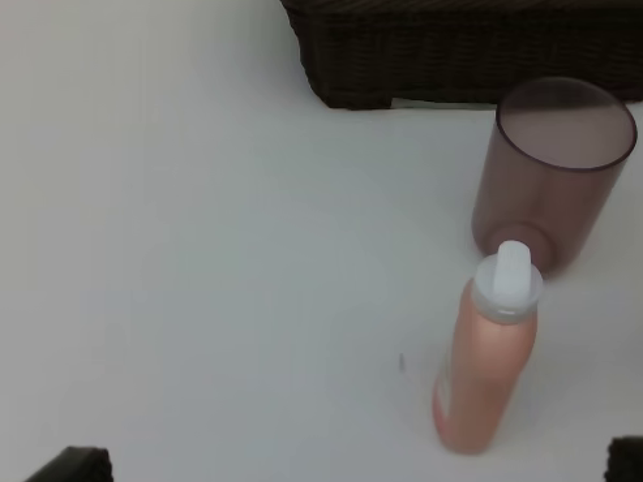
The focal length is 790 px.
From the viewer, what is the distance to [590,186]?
386mm

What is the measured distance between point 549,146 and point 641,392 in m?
0.140

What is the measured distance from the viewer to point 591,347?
1.423ft

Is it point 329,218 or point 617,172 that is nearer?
point 617,172

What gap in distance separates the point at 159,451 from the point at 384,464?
0.111 metres

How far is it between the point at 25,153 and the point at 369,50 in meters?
0.226

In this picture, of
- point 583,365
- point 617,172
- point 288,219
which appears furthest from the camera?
point 288,219

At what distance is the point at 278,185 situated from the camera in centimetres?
50.2

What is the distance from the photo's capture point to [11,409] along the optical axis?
0.400 m

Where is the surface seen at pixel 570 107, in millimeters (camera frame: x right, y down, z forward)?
(128, -69, 411)

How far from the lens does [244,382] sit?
16.27 inches

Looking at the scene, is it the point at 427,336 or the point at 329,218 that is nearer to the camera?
the point at 427,336

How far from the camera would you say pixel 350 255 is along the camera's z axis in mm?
468

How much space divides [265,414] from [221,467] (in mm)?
35

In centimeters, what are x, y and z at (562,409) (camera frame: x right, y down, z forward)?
(12.6, 8.8, 40.9)

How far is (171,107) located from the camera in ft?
1.780

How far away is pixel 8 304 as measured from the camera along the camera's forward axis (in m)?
0.439

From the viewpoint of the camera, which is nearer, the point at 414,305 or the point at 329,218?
the point at 414,305

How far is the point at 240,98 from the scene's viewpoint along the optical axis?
1.807 ft

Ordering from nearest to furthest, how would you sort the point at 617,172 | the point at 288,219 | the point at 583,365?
the point at 617,172
the point at 583,365
the point at 288,219

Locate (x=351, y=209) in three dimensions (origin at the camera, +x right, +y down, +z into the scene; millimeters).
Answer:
(19, -20, 491)

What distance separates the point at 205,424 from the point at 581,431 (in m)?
0.192

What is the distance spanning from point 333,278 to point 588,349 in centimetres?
14.8
